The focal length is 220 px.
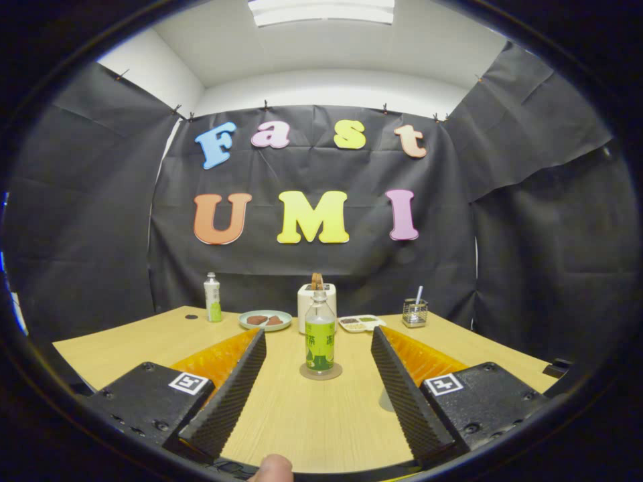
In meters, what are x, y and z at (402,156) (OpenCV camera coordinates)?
(0.459, -0.559, 1.086)

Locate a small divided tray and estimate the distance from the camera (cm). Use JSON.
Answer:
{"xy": [360, 324], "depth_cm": 66.4}

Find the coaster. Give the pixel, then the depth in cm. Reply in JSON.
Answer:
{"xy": [323, 375], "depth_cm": 34.7}

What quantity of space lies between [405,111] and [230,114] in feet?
3.808

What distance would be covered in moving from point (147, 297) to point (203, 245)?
0.433 metres

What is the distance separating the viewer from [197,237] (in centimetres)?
93.0

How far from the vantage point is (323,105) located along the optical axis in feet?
3.625

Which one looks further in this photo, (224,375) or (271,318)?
(271,318)

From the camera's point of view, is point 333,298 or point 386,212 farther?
point 386,212

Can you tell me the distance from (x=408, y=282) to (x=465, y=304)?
1.342 feet

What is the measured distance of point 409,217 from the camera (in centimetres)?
104.3

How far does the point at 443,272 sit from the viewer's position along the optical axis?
1005mm

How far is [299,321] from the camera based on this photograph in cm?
64.8

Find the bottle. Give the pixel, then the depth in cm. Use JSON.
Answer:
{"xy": [319, 335], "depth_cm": 37.4}

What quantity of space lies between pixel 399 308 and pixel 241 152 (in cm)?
124.8

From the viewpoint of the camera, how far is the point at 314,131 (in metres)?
1.081

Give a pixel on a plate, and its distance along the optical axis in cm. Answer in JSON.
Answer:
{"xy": [264, 320], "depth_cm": 73.2}

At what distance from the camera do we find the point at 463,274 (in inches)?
38.87

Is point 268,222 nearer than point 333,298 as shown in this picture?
No

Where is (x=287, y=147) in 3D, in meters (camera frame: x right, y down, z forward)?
(-0.184, -0.583, 1.062)

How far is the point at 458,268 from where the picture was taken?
99.9 centimetres

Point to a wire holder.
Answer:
(415, 312)
